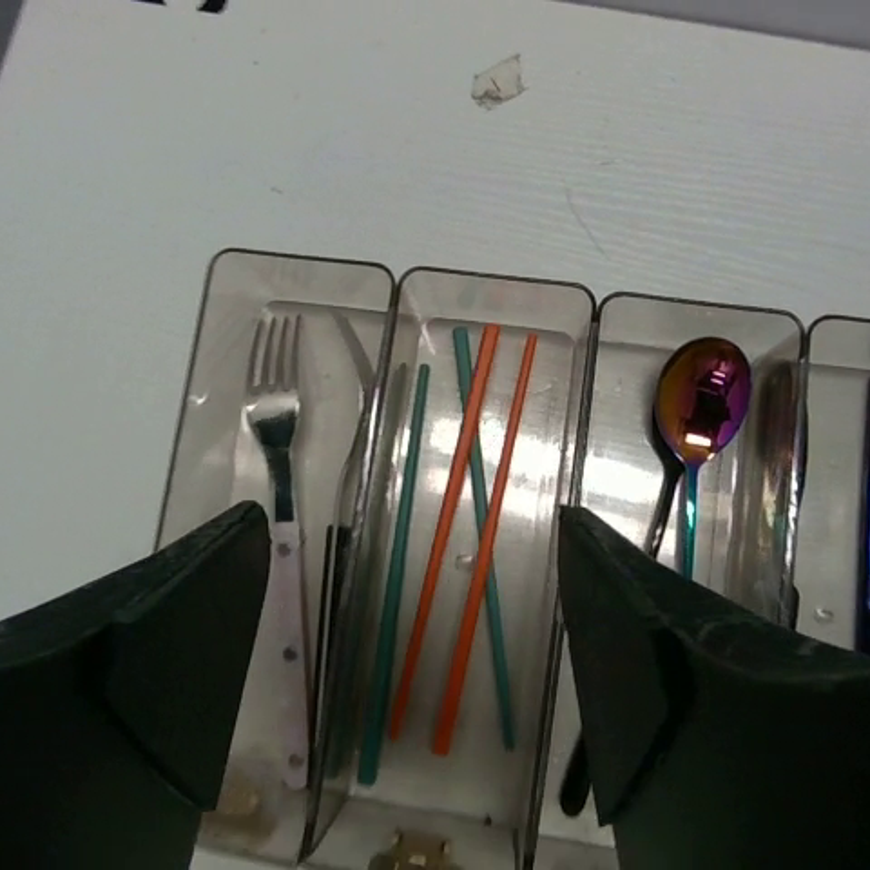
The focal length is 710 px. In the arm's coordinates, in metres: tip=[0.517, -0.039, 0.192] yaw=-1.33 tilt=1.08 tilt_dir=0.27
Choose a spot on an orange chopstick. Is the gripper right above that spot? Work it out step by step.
Orange chopstick: at (452, 698)
Going straight down, the gripper lands at: (447, 553)
Gap right in the picture ≈ 0.002 m
Gap up in the picture ≈ -0.063 m
Picture right, in the arm's axes = (cos(yaw), sin(yaw)) = (cos(-1.33), sin(-1.33)) = (0.238, -0.971)
Picture up, in the arm's axes = (-sin(yaw), cos(yaw)) = (0.971, 0.238)
Move = gap right · picture right + gap up · picture up = 0.002 · (0.238, -0.971) + (-0.063) · (0.971, 0.238) = (-0.061, -0.017) m
Target = tip + move = (0.517, -0.039) + (-0.061, -0.017) = (0.456, -0.056) m
Length of the move = √((-0.061)² + (-0.017)²) = 0.063 m
Lined up (within 0.02 m)? 0.063 ≥ 0.02, so no
